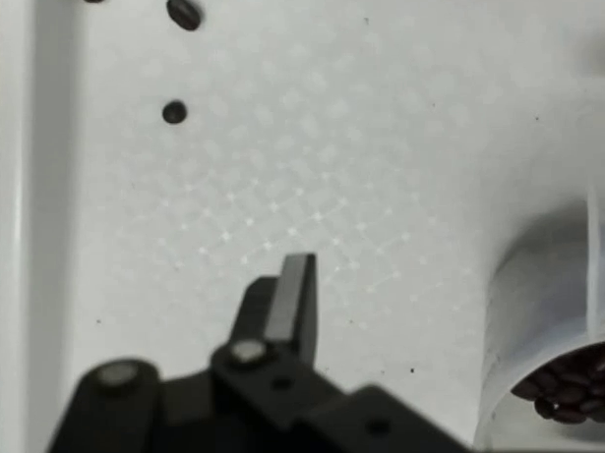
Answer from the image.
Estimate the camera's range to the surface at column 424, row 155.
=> About 254 millimeters.
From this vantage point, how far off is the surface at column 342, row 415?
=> 96 millimeters, roughly.
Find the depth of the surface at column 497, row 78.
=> The camera is 238 millimeters from the surface at column 497, row 78.
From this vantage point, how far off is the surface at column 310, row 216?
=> 271 millimeters, roughly.
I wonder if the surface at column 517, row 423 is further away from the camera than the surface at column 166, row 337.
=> No.
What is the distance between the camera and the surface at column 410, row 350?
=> 288 millimeters.
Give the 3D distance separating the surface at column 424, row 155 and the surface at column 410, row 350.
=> They're about 82 millimeters apart.
